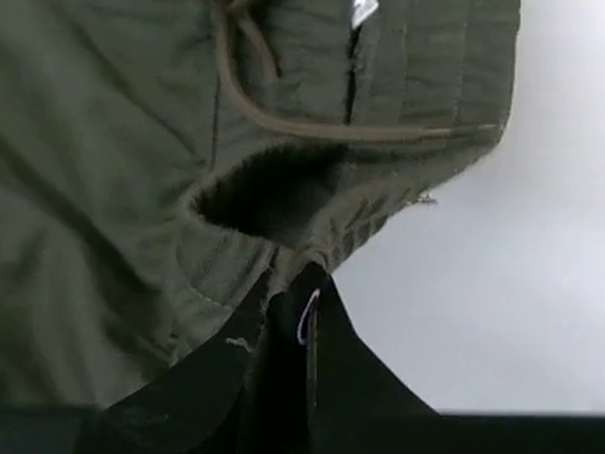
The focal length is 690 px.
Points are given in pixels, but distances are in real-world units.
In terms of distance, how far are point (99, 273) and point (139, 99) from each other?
88mm

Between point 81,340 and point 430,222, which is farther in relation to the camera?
point 430,222

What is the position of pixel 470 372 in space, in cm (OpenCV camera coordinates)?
(9.3, 8.0, 38.3)

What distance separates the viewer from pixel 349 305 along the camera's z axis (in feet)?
1.275

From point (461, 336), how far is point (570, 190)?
0.342ft

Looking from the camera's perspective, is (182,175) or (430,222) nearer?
(182,175)

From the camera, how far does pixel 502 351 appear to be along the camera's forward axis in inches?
15.08

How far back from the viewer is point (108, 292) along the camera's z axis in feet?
1.086

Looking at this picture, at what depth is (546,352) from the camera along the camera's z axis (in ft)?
1.252

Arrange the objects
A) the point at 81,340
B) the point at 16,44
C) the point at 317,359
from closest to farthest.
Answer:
1. the point at 317,359
2. the point at 81,340
3. the point at 16,44

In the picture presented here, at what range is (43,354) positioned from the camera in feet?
1.091

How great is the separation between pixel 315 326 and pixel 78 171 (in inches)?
10.38

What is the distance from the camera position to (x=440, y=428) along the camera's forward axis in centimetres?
3.4

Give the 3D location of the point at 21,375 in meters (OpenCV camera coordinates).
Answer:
(-0.133, 0.070, 0.333)

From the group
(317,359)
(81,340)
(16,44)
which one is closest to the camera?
(317,359)

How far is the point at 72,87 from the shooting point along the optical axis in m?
0.352

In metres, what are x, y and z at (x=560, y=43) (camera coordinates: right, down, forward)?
(0.152, -0.109, 0.398)

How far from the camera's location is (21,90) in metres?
0.360

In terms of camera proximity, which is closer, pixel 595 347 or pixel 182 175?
pixel 182 175

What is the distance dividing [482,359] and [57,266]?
0.230 m

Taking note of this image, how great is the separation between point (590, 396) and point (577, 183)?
11.9 cm

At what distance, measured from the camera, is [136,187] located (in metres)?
0.337

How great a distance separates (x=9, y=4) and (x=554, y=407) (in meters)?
0.368
